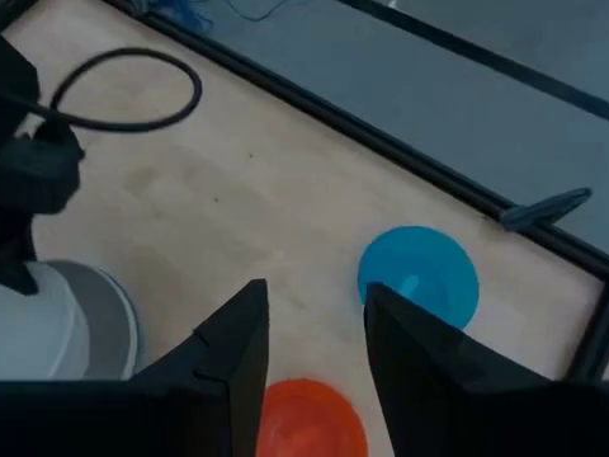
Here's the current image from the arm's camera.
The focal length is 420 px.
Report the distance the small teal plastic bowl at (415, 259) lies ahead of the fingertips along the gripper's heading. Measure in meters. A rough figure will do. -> about 0.31 m
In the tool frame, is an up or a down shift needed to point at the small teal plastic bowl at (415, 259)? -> down
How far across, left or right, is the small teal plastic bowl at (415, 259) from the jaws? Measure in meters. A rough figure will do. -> 0.15 m right
